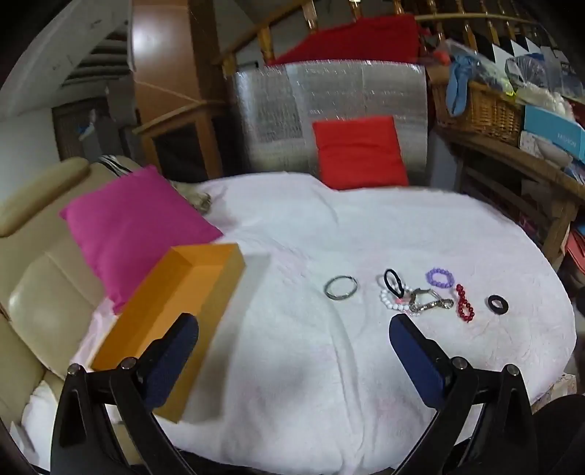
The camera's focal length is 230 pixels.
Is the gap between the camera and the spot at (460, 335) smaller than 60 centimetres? yes
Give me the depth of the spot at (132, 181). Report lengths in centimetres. Approximately 53.0 centimetres.
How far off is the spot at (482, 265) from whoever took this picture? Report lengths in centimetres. I'd estimate 36.7 centimetres.
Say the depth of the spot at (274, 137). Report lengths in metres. 1.063 metres.
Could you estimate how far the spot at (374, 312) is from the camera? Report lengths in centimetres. I'd estimate 34.3 centimetres.
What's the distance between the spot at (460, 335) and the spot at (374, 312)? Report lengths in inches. Roughly 6.2 inches in a straight line.
